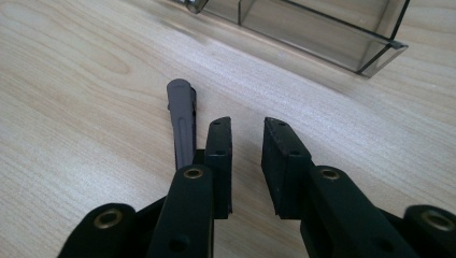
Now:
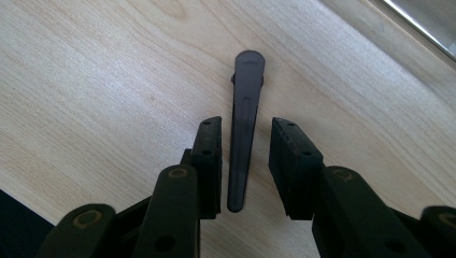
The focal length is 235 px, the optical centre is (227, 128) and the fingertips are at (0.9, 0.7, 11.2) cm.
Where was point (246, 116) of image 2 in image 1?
[184, 135]
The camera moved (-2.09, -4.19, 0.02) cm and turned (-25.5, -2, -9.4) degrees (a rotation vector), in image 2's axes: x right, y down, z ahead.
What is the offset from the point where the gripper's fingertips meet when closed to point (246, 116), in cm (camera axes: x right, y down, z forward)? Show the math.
Match in image 1: (184, 135)
Lens distortion: small
Without the rotation = (184, 135) rotated by (25.5, 2, 9.4) degrees = (197, 18)
Shift in y = 18 − 116 = -98 px
Pixels from centre = 18 − 128 = -110 px
Depth = (focal length × move down − pixels from centre × move ahead) / shift = (235 × (-4.19) − (-110) × 0.02) / (-98) = (-984.65 − (-2.2)) / (-98) = -982.45 / (-98) = 10.0 cm
Right of the camera = (x − centre x) × depth / focal length = (246 − 227) × 10.0 / 235 = 0.8 cm
Down from the camera = (y − centre y) × depth / focal length = (116 − 128) × 10.0 / 235 = -0.5 cm
Offset = (right, down, depth) − fingertips = (0.8, -0.5, 10.0) − (0.9, 0.7, 11.2) = (-0.1, -1.2, -1.2) cm
Is that point where the fingertips would close? maybe
